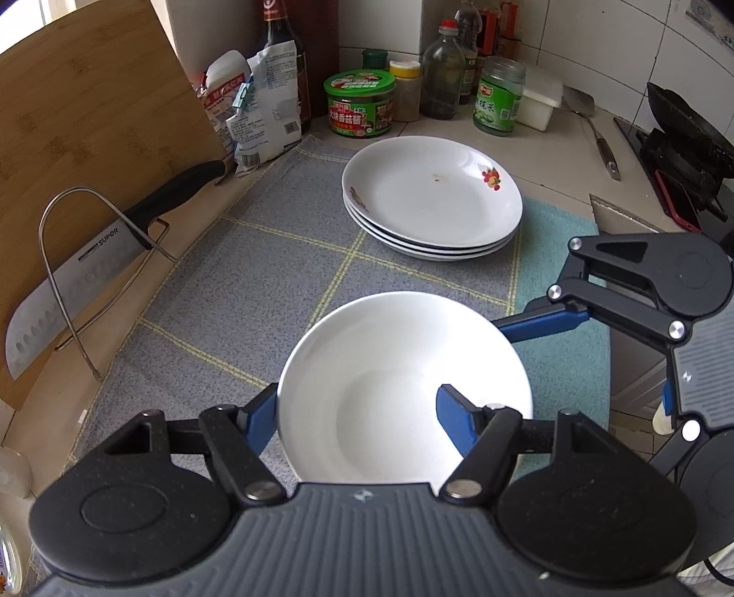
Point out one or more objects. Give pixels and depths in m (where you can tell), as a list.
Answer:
- wire rack (52, 277)
- bamboo cutting board (92, 138): 0.202 m
- teal cloth (552, 250): 0.329 m
- white bowl (404, 381): 0.168 m
- wok (688, 124)

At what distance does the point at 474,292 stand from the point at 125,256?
320 mm

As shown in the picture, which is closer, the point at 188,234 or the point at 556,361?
the point at 556,361

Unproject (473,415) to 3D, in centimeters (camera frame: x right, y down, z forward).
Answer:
(3.5, 3.5, 10.5)

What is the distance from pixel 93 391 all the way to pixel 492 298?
14.86 inches

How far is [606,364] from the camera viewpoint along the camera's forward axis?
0.832ft

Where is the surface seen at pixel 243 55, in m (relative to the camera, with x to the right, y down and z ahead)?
(-0.177, -0.368, 0.375)

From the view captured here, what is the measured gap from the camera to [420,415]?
0.522 ft

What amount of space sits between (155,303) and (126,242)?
0.07m

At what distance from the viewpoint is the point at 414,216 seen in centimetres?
32.8

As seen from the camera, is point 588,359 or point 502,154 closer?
point 588,359

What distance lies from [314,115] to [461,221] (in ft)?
1.06

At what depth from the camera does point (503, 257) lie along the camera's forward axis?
0.32 m

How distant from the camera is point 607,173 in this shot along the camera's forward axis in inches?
17.28

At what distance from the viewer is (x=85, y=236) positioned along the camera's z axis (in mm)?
214

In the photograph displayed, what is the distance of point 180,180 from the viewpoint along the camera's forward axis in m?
0.28

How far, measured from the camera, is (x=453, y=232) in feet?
1.05

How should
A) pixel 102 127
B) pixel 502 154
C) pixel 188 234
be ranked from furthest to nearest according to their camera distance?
pixel 502 154 → pixel 188 234 → pixel 102 127
